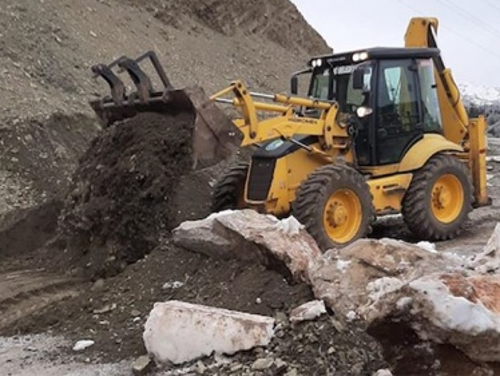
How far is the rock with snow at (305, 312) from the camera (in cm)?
491.8
